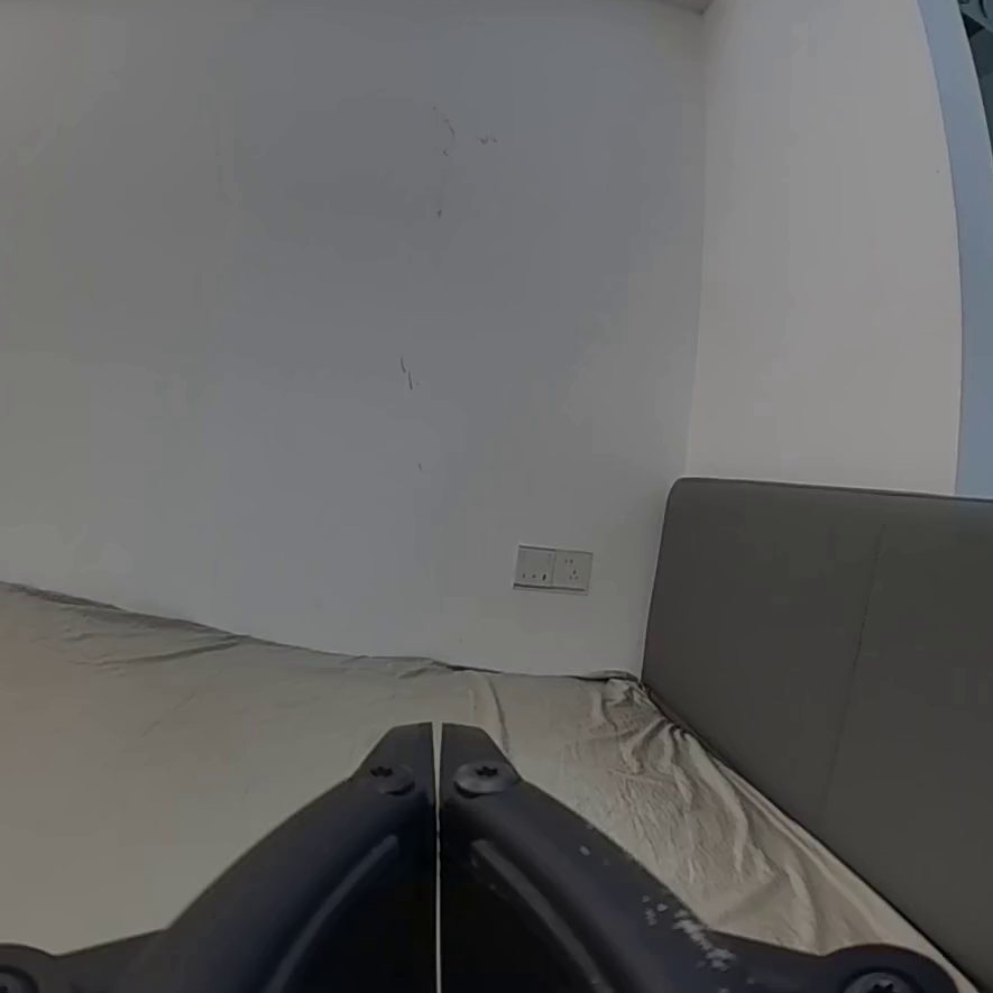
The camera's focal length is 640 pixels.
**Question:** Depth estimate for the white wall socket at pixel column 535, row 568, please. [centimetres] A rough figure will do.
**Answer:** 143 cm

